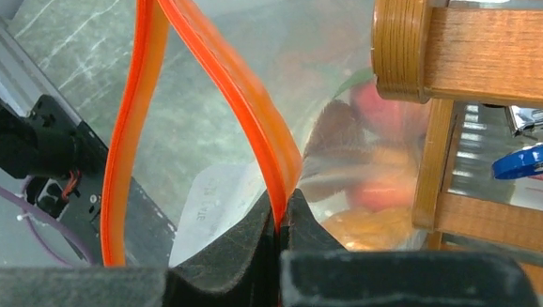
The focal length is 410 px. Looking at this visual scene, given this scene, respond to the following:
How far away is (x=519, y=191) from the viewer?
0.276 metres

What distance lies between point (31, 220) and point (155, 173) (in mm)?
216

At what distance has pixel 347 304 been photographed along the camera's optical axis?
0.031 m

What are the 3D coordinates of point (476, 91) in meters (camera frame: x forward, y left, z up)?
(0.085, -0.044, 0.013)

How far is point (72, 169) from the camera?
0.538 m

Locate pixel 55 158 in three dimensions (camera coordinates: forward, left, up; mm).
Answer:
(514, 262, -5)

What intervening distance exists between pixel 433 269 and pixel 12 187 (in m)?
0.689

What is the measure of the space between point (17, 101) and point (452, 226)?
0.639 m

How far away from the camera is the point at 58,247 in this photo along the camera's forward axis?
549mm

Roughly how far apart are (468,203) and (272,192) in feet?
0.446

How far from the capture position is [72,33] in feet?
1.939

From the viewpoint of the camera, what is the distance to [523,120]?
0.179 m

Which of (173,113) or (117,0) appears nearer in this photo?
(173,113)

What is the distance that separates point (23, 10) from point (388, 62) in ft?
2.374

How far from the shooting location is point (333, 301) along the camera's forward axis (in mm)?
31

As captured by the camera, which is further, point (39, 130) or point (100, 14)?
point (100, 14)

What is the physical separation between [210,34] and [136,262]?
17.12 inches

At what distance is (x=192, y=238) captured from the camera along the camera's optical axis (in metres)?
0.448

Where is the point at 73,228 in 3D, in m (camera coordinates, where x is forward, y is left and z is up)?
(0.538, 0.251, -0.095)

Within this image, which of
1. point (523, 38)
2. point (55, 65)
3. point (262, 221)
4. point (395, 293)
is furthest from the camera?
point (55, 65)

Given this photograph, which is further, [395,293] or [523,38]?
[523,38]

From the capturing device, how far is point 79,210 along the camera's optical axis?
53.4 centimetres

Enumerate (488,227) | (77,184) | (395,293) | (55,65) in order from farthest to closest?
(55,65) > (77,184) > (488,227) > (395,293)
